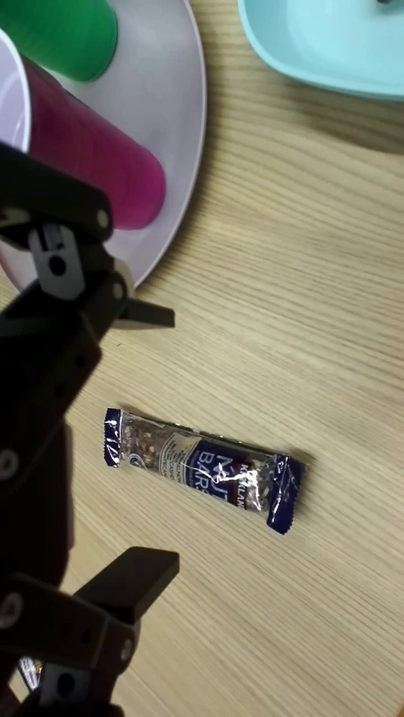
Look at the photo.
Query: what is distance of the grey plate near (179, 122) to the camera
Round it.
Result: 28 cm or so.
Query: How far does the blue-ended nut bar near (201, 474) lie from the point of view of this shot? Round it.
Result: It's roughly 27 cm from the lens.
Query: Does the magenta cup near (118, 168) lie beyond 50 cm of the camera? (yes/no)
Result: No.
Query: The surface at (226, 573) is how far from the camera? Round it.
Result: That's 29 cm.
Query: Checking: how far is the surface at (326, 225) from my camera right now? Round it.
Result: It's 23 cm away.
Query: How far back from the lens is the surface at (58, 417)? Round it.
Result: 9 cm, roughly.
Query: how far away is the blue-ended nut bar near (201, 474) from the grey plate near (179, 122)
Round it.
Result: Approximately 24 cm.
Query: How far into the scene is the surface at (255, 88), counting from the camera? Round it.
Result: It's about 25 cm away.
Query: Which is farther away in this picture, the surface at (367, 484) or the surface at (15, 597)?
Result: The surface at (367, 484) is further.
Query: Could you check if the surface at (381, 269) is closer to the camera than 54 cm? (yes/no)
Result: Yes.
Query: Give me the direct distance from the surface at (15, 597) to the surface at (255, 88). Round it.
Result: Roughly 28 cm in a straight line.
